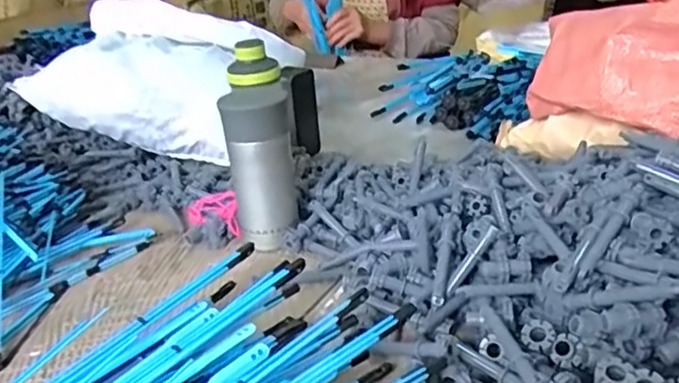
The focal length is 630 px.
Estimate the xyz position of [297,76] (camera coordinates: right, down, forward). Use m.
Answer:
(-0.059, -0.162, 0.894)

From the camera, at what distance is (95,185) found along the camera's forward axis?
901 mm

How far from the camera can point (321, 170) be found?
850 millimetres

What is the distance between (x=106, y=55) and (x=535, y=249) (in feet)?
2.441

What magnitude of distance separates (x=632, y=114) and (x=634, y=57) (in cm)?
6.3

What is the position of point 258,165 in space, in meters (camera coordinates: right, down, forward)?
(-0.086, -0.027, 0.676)

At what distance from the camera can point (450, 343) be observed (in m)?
0.476

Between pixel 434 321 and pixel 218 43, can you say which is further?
pixel 218 43

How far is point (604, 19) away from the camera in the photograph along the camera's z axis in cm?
70.8

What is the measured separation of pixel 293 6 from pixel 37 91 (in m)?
0.940

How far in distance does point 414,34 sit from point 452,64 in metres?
0.613

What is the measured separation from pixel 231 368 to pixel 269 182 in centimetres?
27.1

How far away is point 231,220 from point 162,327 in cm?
26.4

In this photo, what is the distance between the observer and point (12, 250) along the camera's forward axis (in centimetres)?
69.2

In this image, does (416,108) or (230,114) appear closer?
(230,114)

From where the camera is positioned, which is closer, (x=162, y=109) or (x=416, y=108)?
(x=162, y=109)

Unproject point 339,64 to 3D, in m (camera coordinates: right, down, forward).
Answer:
(0.001, -0.293, 1.463)

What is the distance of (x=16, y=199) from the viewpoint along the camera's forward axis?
768mm

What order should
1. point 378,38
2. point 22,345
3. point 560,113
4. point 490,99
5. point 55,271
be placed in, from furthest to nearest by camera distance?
point 378,38
point 490,99
point 560,113
point 55,271
point 22,345

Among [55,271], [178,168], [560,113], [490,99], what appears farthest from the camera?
[490,99]

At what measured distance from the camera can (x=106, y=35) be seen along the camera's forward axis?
1.061 m

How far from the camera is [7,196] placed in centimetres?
75.9

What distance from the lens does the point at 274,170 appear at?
27.15 inches
